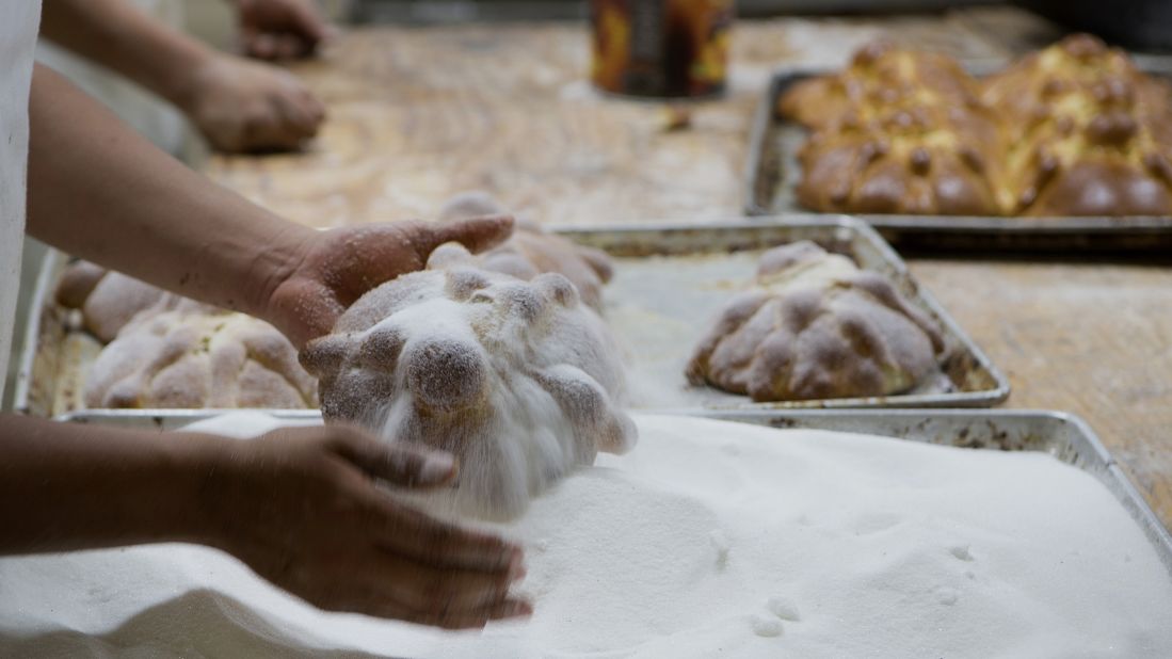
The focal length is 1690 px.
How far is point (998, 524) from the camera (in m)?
0.955
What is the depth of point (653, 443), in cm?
102.4
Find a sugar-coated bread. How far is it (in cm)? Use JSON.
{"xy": [480, 375], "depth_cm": 88.6}
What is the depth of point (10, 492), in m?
0.803
